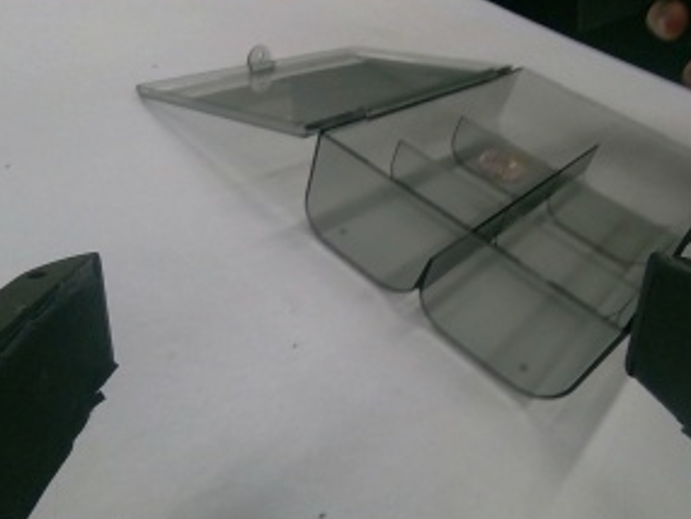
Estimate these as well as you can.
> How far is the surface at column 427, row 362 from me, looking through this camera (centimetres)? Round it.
19 centimetres.
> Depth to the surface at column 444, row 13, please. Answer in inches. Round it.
22 inches.
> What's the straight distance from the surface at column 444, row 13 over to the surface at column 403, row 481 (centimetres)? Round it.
52 centimetres.
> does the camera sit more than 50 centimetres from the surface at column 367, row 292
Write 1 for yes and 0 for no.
0
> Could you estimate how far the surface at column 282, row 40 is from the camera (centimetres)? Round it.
38 centimetres.
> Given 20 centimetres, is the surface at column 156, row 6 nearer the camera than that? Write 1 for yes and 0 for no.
0
